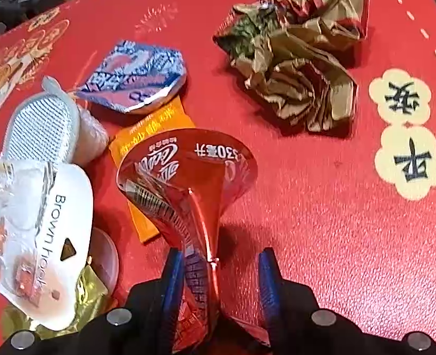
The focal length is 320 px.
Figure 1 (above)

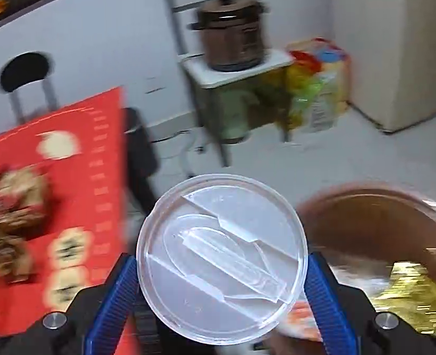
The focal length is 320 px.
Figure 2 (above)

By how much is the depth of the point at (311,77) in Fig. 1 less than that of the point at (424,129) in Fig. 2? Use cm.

122.1 cm.

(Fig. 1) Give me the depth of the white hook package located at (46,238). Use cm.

19.1 cm.

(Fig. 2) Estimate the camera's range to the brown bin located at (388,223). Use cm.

37.4 cm.

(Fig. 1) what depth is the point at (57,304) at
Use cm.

17.6 cm.

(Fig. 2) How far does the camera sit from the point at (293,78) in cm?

143.1 cm.

